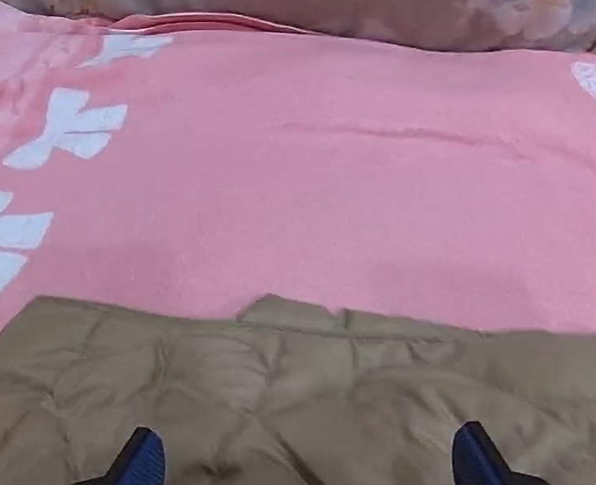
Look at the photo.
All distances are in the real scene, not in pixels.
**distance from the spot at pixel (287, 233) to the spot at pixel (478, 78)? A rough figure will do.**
Approx. 12 in.

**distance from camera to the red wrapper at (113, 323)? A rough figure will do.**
Not found.

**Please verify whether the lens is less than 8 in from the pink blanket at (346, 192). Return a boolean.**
False

